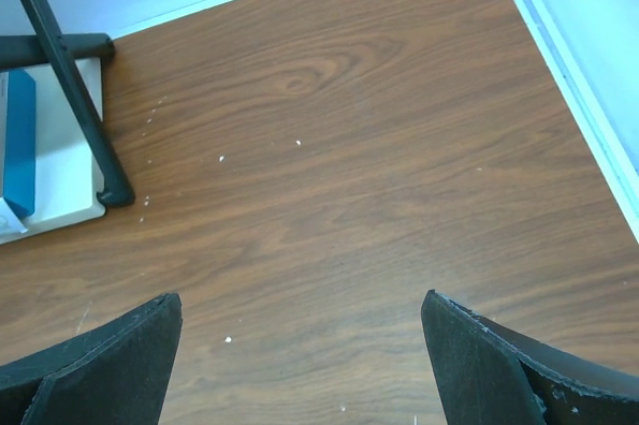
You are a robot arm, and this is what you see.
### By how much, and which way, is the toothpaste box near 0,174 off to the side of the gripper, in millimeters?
left 303 mm

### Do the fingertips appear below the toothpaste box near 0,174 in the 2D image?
yes

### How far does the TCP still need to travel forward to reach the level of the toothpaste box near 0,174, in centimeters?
24.4 cm

